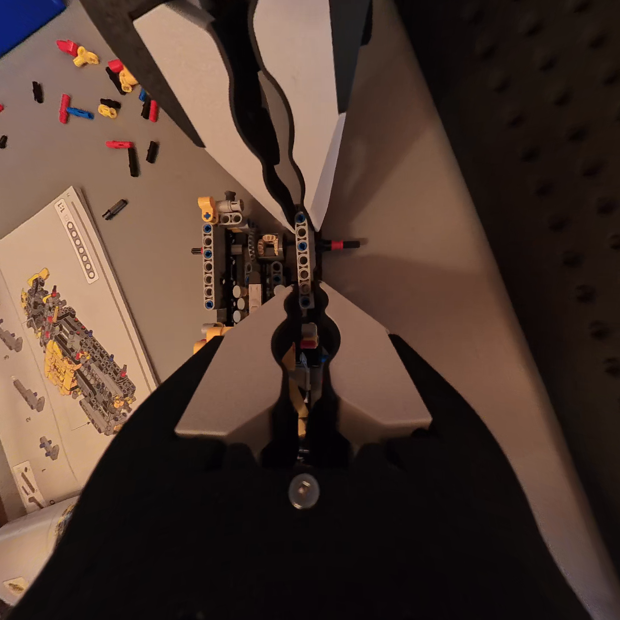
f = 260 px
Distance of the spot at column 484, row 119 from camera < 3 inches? No.
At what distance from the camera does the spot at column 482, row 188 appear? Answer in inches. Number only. 6.4
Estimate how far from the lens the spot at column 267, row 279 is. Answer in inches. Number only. 6.9
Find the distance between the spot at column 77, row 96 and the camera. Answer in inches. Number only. 9.1
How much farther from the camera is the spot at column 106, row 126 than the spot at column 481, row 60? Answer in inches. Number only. 2.9
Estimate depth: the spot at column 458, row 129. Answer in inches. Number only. 6.5
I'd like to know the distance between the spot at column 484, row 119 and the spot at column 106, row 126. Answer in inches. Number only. 11.5
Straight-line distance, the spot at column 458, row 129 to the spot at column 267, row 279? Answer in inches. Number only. 6.1
